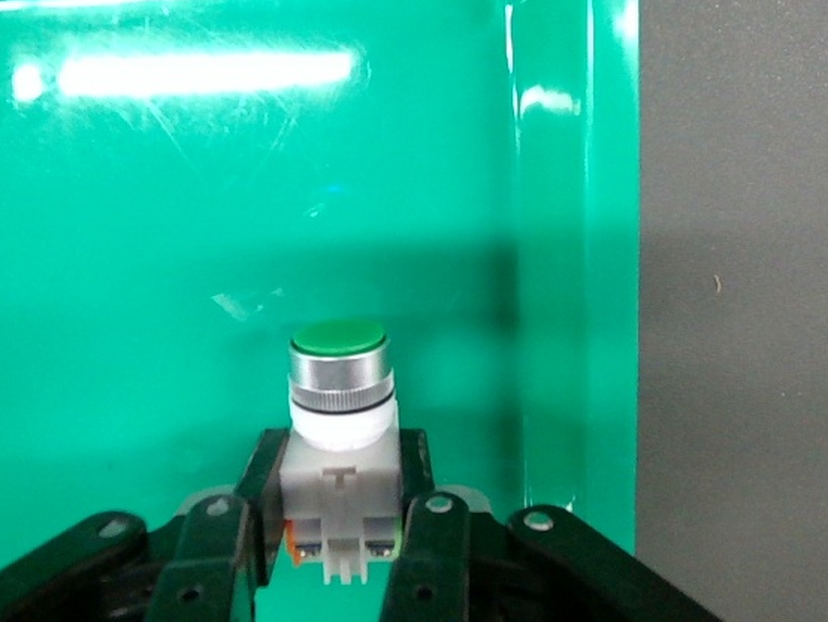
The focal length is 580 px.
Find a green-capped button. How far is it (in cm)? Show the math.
Location: (332, 338)
Edges: (293, 341), (384, 334)
Span in the image = sqrt((384 - 293)^2 + (341 - 334)^2) = 91 px
True span: about 2.3 cm
Depth = focal length * true span / span in the image = 580 * 2.3 / 91 = 14.7 cm
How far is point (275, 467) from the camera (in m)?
0.141
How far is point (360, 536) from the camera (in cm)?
13.9
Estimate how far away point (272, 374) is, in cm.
17.9
